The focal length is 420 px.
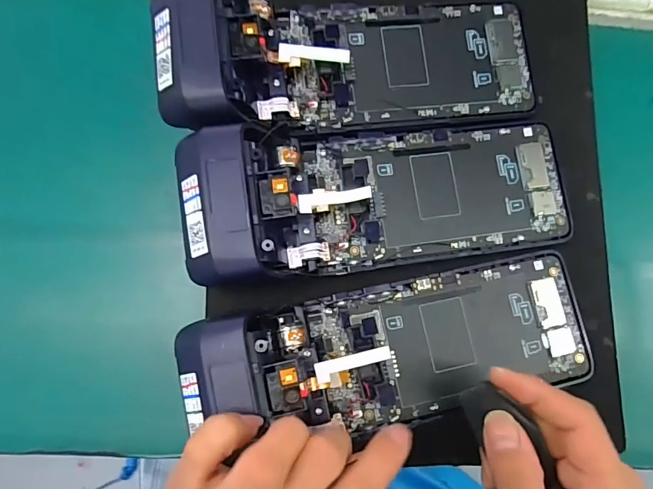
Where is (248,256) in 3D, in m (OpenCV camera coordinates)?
(-0.037, 0.006, 0.206)

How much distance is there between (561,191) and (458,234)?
73 mm

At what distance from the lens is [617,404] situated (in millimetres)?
245

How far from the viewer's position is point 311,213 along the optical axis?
0.767 ft

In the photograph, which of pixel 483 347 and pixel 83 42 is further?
pixel 83 42

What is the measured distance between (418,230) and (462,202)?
33 mm

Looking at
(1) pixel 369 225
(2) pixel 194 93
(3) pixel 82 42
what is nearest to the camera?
(2) pixel 194 93

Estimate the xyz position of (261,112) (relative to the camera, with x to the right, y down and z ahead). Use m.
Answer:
(-0.036, -0.074, 0.248)

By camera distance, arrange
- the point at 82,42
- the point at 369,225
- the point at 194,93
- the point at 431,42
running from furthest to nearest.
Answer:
the point at 82,42 → the point at 431,42 → the point at 369,225 → the point at 194,93

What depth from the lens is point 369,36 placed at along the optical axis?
0.272 meters

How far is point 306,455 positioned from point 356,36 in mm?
239

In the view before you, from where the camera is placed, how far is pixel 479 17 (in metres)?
0.276

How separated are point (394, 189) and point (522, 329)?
0.113m

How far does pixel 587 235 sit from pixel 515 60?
12.0 centimetres

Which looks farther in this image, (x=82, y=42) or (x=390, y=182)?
(x=82, y=42)

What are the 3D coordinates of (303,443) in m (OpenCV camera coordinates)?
(-0.009, 0.080, 0.165)

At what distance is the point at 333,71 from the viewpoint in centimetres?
25.8

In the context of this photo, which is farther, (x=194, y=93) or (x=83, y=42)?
(x=83, y=42)

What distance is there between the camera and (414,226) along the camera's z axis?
0.251 metres

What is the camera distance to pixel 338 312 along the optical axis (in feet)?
0.789

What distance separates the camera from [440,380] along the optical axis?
0.235m

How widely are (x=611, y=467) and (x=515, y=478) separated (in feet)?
0.130

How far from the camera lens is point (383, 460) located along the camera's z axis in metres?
0.175
